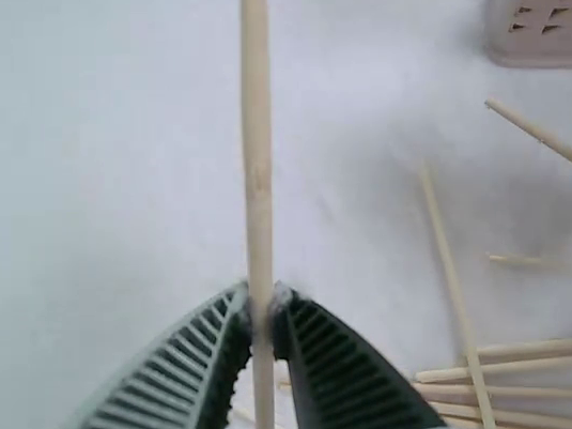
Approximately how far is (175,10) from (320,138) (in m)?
0.13

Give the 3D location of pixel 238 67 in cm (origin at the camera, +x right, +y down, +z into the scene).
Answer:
(-2.9, -8.9, 29.4)

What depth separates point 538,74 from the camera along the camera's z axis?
25.9 cm

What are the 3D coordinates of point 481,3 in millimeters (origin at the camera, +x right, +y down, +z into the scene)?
(108, -116, 269)

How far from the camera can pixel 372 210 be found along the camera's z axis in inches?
10.51

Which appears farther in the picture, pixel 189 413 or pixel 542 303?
pixel 542 303

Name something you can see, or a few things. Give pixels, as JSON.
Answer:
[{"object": "chopstick", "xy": [254, 147]}]

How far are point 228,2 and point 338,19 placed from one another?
72 millimetres

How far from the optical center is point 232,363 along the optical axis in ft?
0.37

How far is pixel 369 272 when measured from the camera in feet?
0.86

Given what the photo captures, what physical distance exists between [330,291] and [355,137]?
0.284 ft

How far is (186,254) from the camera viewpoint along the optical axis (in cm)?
28.7

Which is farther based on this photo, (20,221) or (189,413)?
(20,221)

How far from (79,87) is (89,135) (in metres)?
0.04

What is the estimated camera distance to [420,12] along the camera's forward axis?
0.900 feet

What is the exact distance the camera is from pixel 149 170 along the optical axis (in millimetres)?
298

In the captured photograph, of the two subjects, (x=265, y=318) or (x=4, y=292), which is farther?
(x=4, y=292)

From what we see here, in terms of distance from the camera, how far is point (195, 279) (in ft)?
0.93
